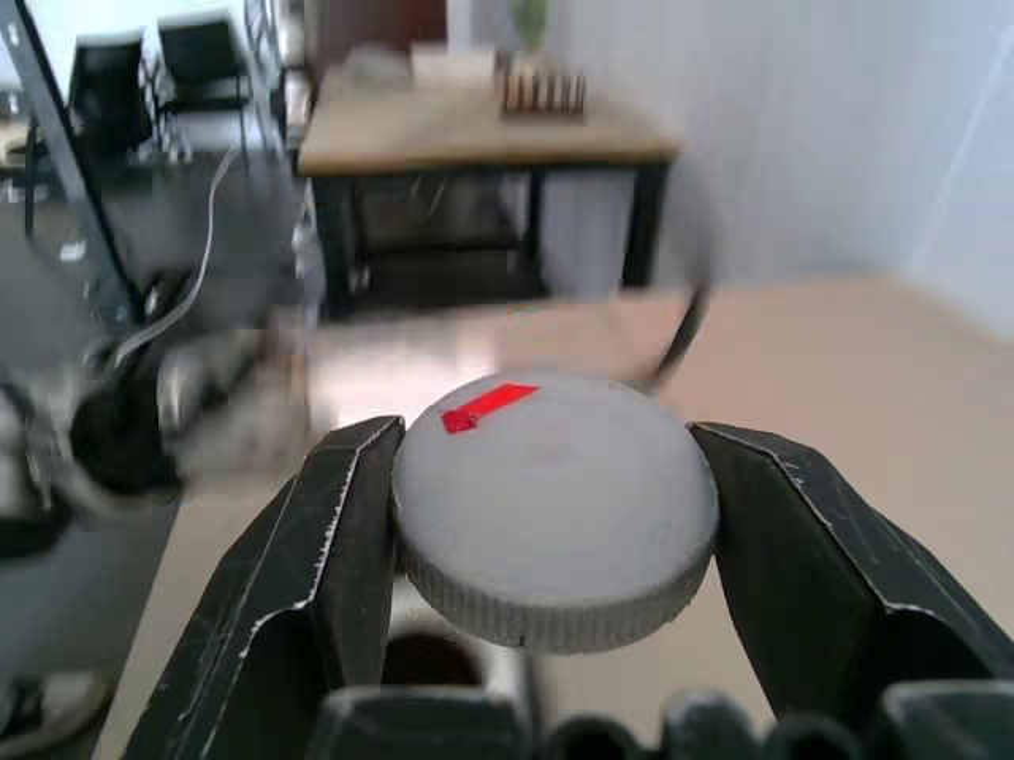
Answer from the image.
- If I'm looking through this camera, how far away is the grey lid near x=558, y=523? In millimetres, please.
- The grey lid near x=558, y=523 sits about 84 mm away.
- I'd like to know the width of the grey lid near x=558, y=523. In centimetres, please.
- I'd put it at 4.4 cm.
